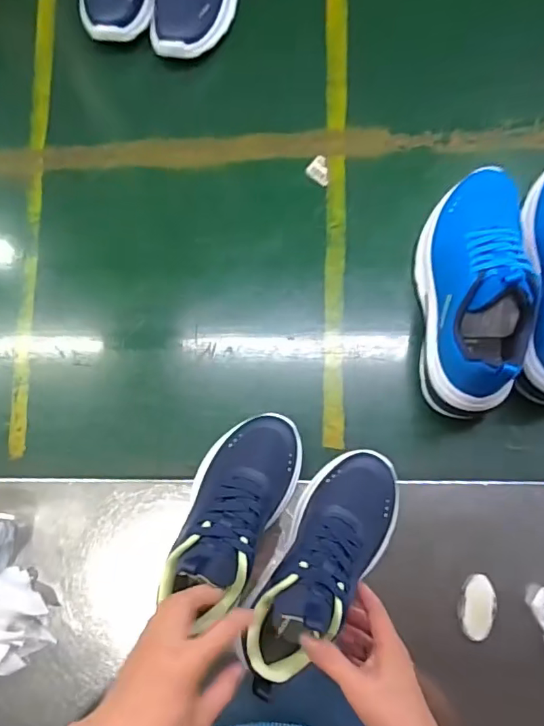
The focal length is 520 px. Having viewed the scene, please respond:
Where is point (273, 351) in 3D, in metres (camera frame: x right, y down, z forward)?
(0.000, -0.008, 0.581)

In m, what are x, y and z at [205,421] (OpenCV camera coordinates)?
(-0.074, 0.065, 0.564)

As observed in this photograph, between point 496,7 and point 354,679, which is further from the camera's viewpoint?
point 496,7

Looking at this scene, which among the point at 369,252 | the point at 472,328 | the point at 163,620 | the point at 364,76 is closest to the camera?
the point at 163,620

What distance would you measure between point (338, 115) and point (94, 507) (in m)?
0.500

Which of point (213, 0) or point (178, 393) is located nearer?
point (178, 393)

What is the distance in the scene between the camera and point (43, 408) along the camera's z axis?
22.20 inches

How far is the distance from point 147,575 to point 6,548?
0.144 metres

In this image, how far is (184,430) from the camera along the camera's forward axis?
56.4 cm

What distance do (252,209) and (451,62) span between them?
0.912ft

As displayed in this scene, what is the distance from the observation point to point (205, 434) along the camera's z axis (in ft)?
1.845

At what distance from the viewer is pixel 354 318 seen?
0.590 metres

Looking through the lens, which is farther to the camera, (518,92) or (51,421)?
(518,92)

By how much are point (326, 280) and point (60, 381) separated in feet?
1.026

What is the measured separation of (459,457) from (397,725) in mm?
279

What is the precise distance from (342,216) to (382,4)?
9.98 inches

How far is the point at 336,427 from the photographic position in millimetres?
558

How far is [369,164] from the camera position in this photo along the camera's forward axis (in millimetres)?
636

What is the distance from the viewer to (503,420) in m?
0.557

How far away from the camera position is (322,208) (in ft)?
2.041

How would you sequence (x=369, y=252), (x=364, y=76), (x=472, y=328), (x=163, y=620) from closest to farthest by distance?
(x=163, y=620) → (x=472, y=328) → (x=369, y=252) → (x=364, y=76)

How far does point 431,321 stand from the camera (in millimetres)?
557

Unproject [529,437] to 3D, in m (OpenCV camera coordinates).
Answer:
(0.262, 0.081, 0.554)
